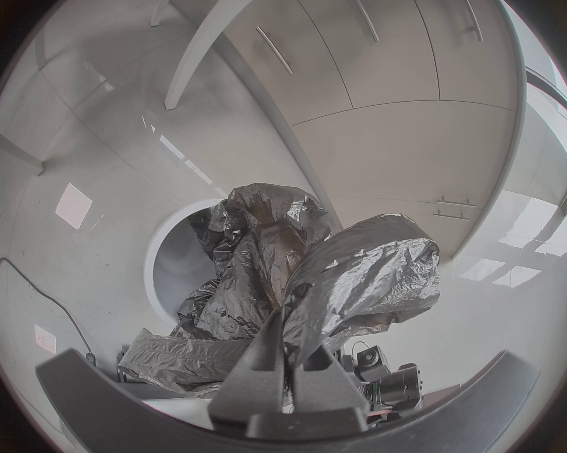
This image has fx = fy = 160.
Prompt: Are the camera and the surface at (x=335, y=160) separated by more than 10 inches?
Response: yes

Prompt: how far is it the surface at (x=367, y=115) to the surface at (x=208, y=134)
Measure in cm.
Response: 44.9 centimeters

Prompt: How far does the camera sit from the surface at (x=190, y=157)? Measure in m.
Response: 0.375 meters

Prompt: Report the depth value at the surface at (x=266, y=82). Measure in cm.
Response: 36.7 centimeters

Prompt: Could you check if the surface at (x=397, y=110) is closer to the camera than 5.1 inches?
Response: no

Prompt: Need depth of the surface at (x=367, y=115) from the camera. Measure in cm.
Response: 33.4 centimeters

